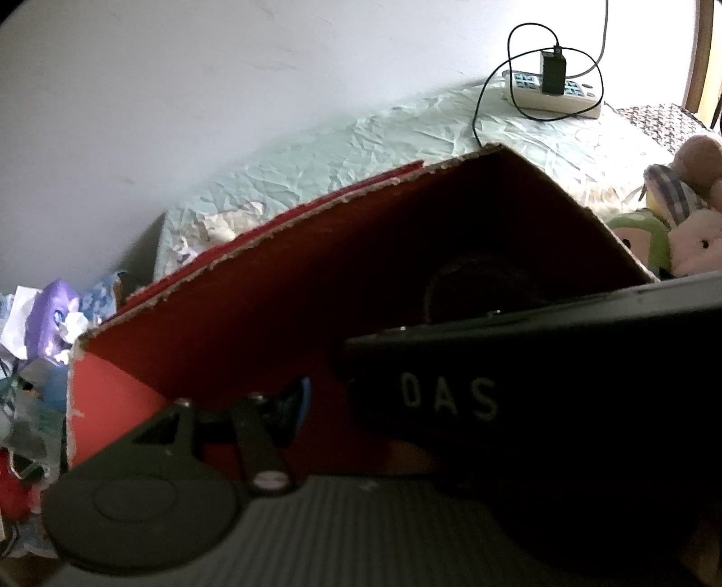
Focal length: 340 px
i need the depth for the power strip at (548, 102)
Depth: 39.6 cm.

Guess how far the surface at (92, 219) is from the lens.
Depth: 40.3 cm.

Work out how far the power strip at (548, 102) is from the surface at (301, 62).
I'd say 37.1 cm.

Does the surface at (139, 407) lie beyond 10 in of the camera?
no

